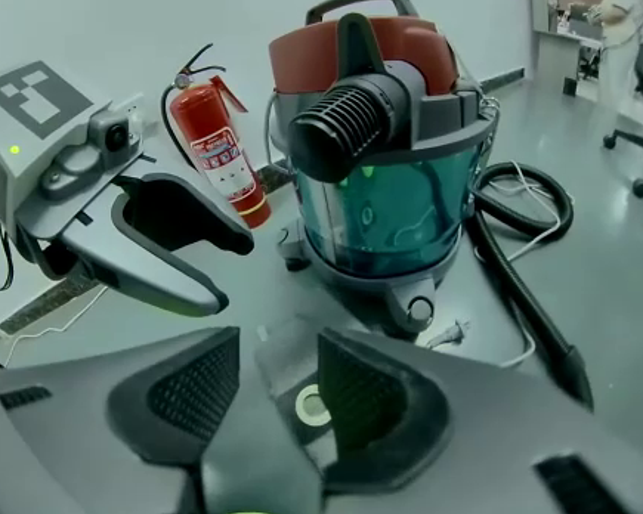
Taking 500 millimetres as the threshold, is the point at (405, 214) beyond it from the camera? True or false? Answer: false
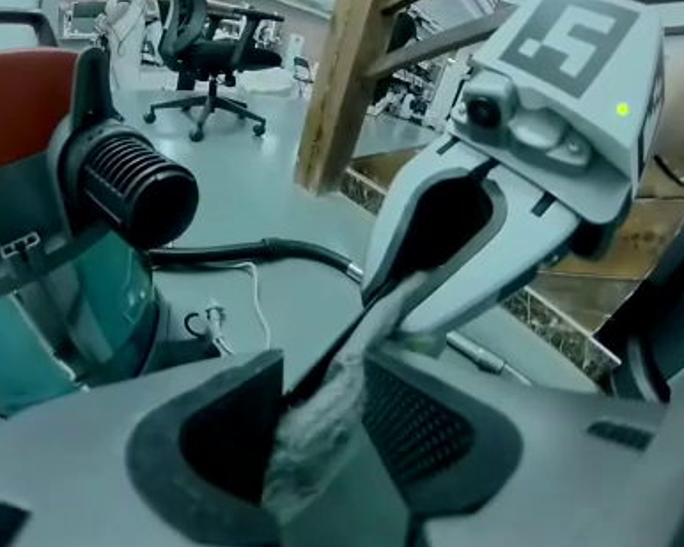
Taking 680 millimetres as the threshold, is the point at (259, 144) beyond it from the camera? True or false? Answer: true
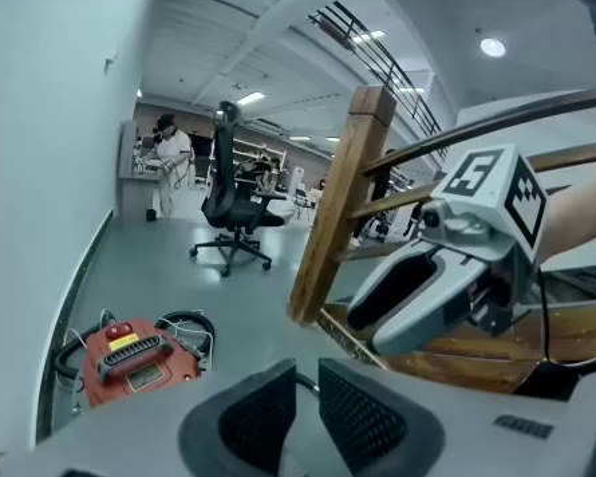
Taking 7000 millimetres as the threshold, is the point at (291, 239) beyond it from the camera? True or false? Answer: false
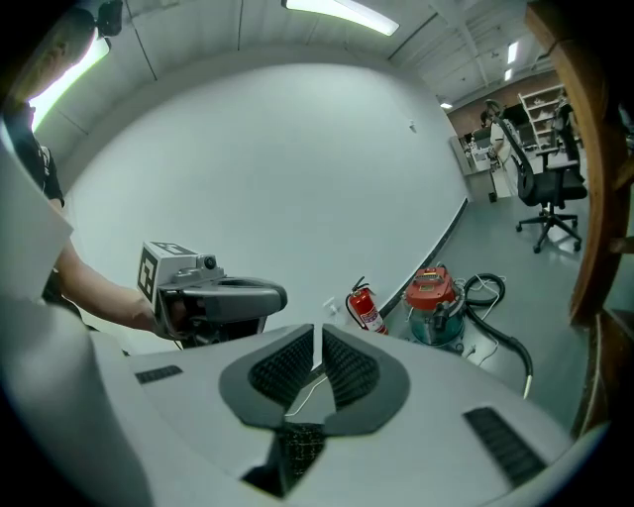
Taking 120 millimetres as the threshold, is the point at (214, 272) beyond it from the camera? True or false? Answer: true
